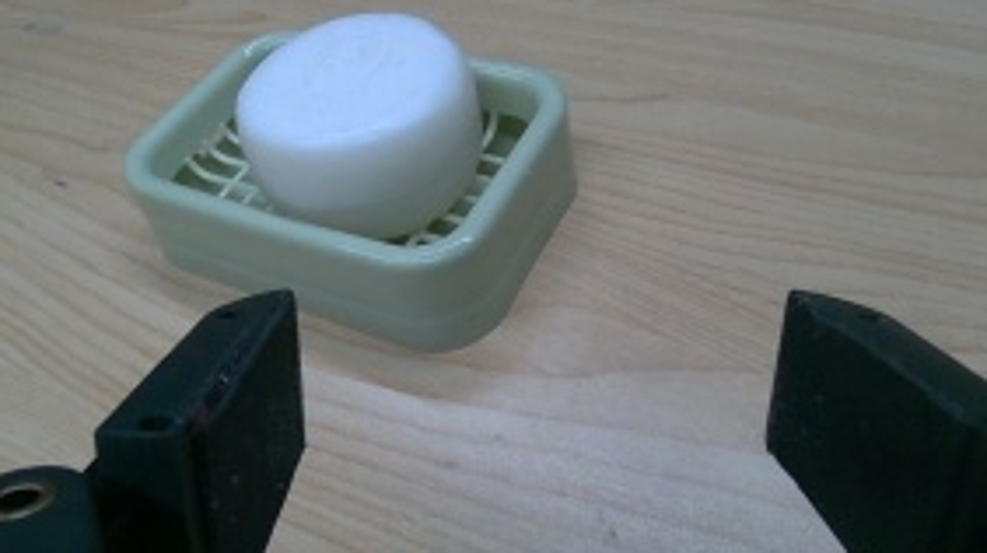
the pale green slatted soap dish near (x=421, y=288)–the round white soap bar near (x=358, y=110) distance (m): 0.05
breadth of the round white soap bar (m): 0.06
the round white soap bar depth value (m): 0.19
